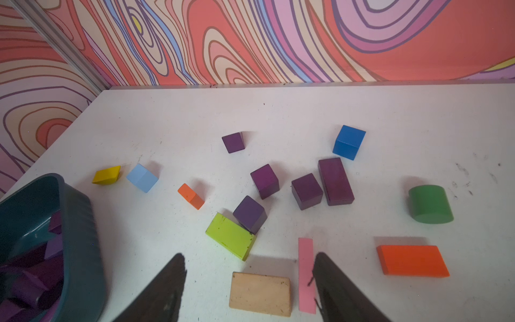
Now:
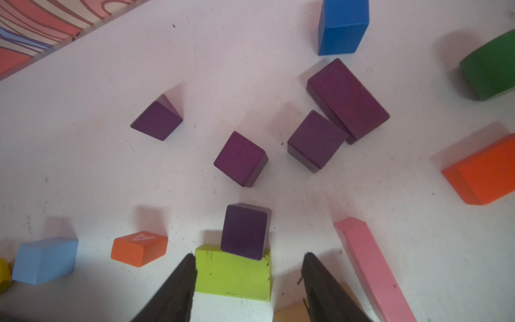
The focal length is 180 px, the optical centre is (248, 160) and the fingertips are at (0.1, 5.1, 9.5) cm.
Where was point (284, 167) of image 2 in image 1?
[286, 198]
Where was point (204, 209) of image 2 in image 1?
[231, 198]
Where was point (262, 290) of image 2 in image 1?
[241, 251]
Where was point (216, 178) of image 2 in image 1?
[246, 185]
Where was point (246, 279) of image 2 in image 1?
[236, 240]
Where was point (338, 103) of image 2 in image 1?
[329, 179]
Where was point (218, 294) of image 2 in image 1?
[216, 241]
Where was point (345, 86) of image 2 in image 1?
[336, 172]
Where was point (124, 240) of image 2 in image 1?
[187, 186]
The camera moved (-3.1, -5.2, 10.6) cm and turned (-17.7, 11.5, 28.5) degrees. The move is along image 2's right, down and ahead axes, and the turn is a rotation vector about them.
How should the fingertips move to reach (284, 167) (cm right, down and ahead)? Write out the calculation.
Match in image 1: (286, 198)
Lens distortion: small
With the camera's turn undone = (286, 198) rotated by (17.7, -11.5, -28.5) degrees = (250, 130)
Parallax in y = 130 − 167 = -37 px
Pixels from centre = 130 − 160 = -30 px
Depth = (focal length × move down − pixels from centre × move ahead) / parallax = (180 × (-5.2) − (-30) × 10.6) / (-37) = (-936 − (-318)) / (-37) = -618 / (-37) = 16.7 cm
Right of the camera ≈ 3.3 cm
Down from the camera ≈ 0.5 cm
From the fingertips = (right, down, depth) − fingertips = (3.3, 0.5, 16.7) − (0.1, 5.1, 9.5) = (3.2, -4.6, 7.2) cm
Between the fingers? no
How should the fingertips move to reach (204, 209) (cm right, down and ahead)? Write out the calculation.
Match in image 1: (231, 198)
Lens distortion: small
With the camera's turn undone = (231, 198) rotated by (17.7, -11.5, -28.5) degrees = (202, 157)
Parallax in y = 157 − 209 = -52 px
Pixels from centre = 157 − 160 = -3 px
Depth = (focal length × move down − pixels from centre × move ahead) / parallax = (180 × (-5.2) − (-3) × 10.6) / (-52) = (-936 − (-31.8)) / (-52) = -904.2 / (-52) = 17.4 cm
Right of the camera ≈ -4.3 cm
Down from the camera ≈ 4.4 cm
From the fingertips = (right, down, depth) − fingertips = (-4.3, 4.4, 17.4) − (0.1, 5.1, 9.5) = (-4.4, -0.7, 7.9) cm
Between the fingers? no
